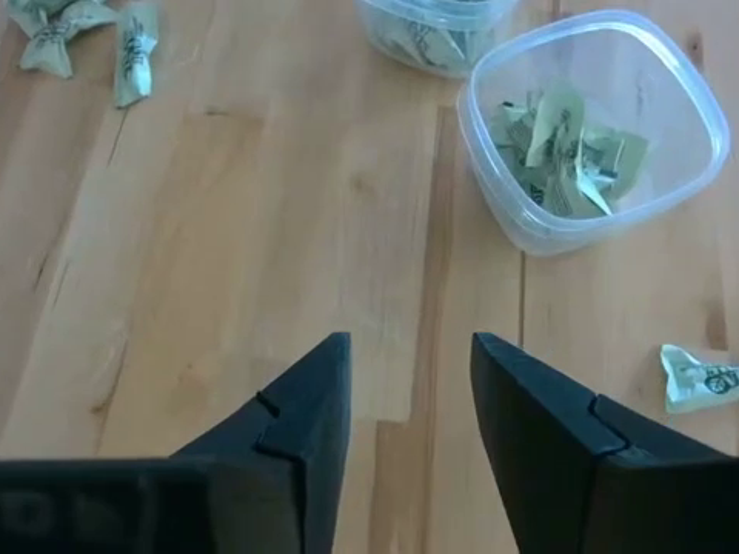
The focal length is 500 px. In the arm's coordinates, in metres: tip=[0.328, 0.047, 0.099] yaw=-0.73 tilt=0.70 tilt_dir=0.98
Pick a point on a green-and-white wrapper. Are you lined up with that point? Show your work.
Green-and-white wrapper: at (707, 385)
Spot straight below the gripper: (429, 403)
Gap right in the image ≈ 0.109 m
Gap up in the image ≈ 0.005 m
Image right, in the arm's axes = (cos(yaw), sin(yaw)) = (cos(-0.73), sin(-0.73)) = (0.745, -0.667)
Image up, in the arm's axes = (-sin(yaw), cos(yaw)) = (0.667, 0.745)
Move = gap right × image right + gap up × image up = 0.109 × (0.745, -0.667) + 0.005 × (0.667, 0.745) = (0.085, -0.069) m
Goal = tip + move = (0.328, 0.047) + (0.085, -0.069) = (0.413, -0.022) m
Length of the move = √(0.085² + (-0.069)²) = 0.109 m
Lined up (within 0.02 m)? 0.109 ≥ 0.02, so no
